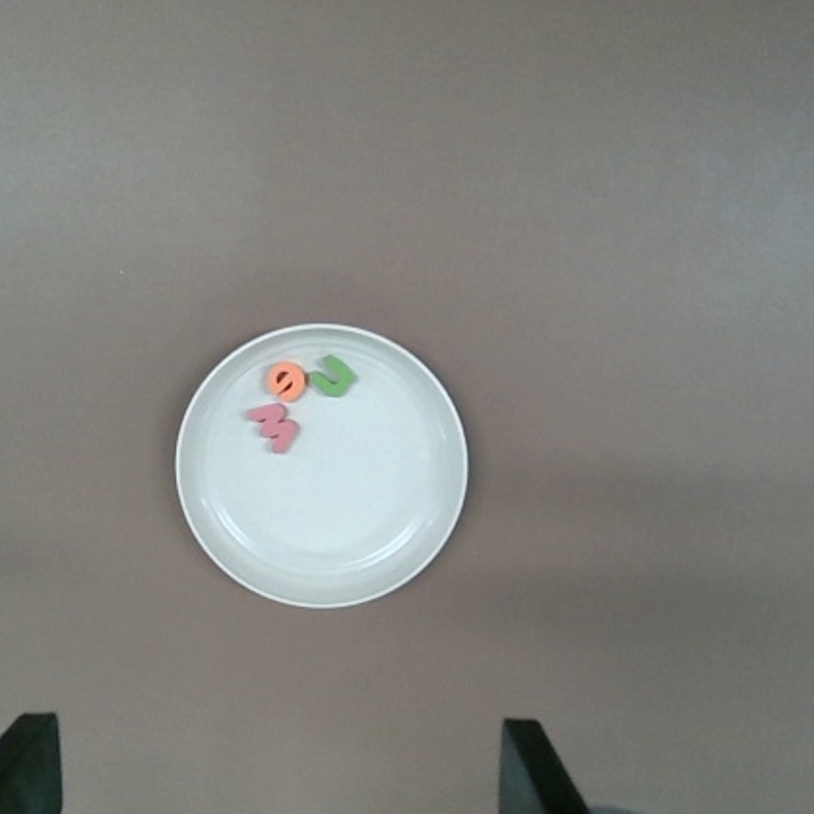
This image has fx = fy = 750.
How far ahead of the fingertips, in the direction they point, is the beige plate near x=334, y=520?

37.6 cm.

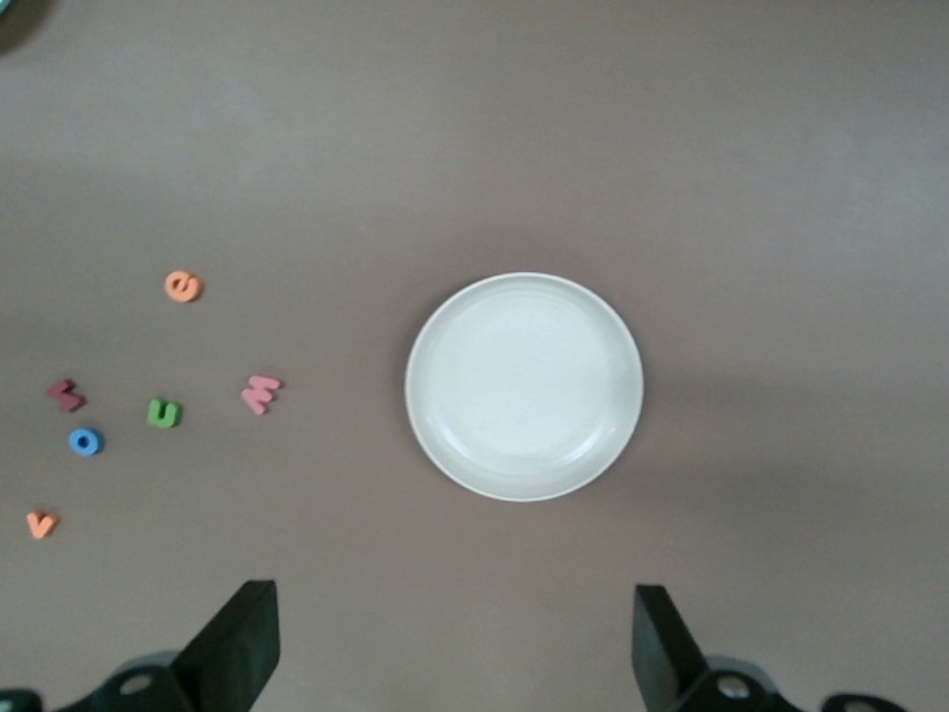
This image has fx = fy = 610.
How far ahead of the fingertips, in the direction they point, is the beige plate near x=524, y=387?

36.8 cm.

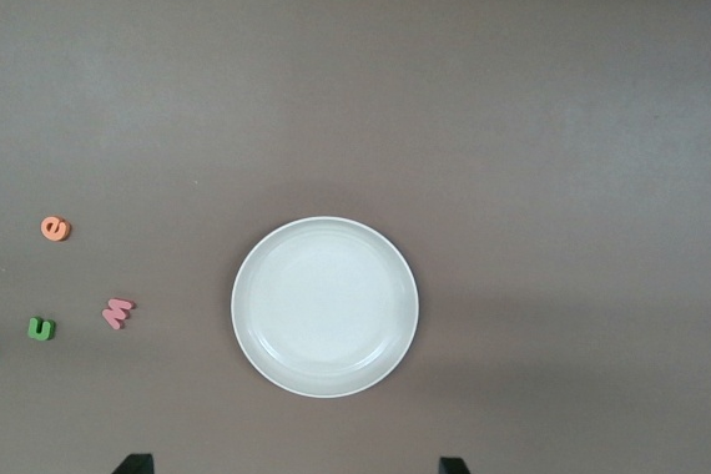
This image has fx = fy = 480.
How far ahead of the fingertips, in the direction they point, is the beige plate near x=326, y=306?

37.1 cm.

